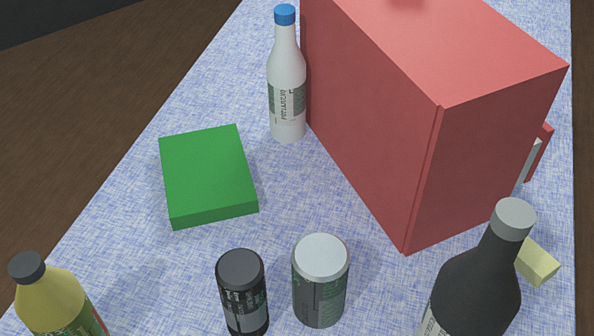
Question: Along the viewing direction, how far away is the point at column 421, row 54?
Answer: About 59.0 centimeters

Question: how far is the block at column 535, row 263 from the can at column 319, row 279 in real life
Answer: About 30.9 centimeters

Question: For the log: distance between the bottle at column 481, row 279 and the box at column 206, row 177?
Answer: About 45.5 centimeters

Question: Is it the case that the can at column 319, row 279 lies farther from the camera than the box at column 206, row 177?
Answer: No

